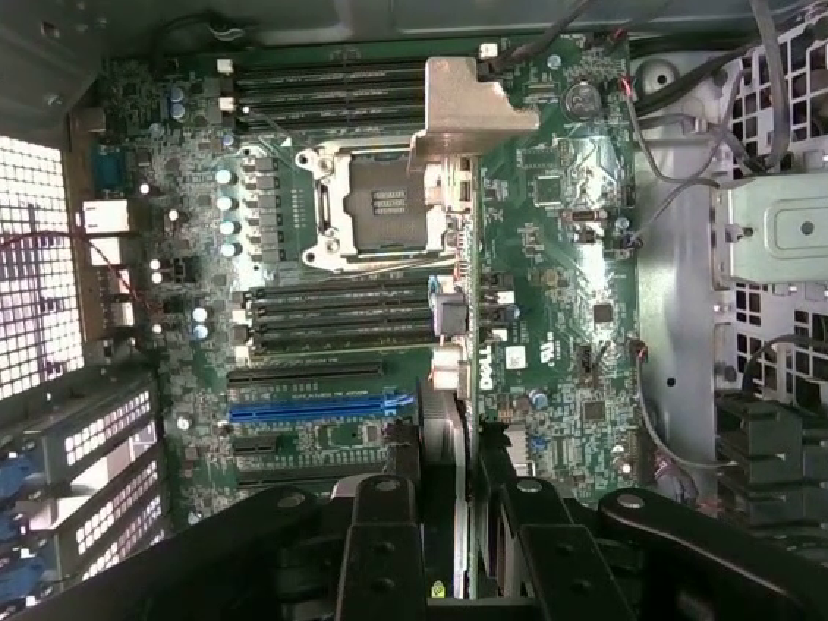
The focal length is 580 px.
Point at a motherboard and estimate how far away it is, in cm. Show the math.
Position in the image: (330, 284)
Opposite edges: (101, 294), (635, 263)
Span in pixels = √((635 − 101)² + (294 − 263)²) = 535 px
Real span ≈ 30.3 cm
Depth = focal length × real span / span in pixels = 580 × 30.3 / 535 = 32.8 cm
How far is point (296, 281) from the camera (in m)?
0.33
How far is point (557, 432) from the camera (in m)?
0.34
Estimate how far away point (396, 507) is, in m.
0.10
